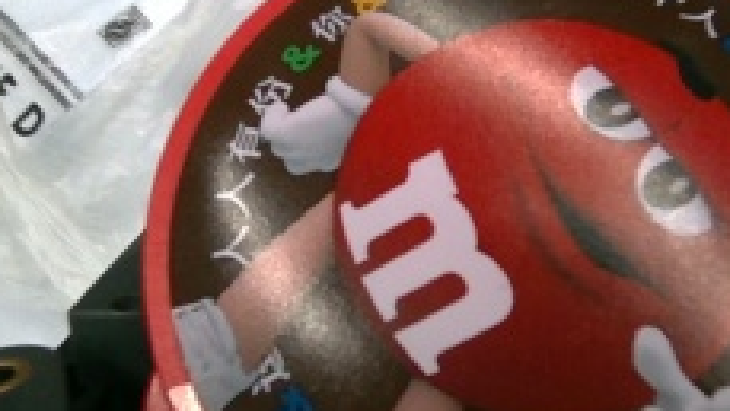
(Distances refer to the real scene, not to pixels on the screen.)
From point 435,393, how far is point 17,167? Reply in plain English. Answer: I get 229 mm.
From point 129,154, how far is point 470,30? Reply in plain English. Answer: I get 217 mm.
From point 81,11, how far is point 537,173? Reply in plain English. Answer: I get 337 mm.
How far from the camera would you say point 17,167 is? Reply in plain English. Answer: That's 241 mm.
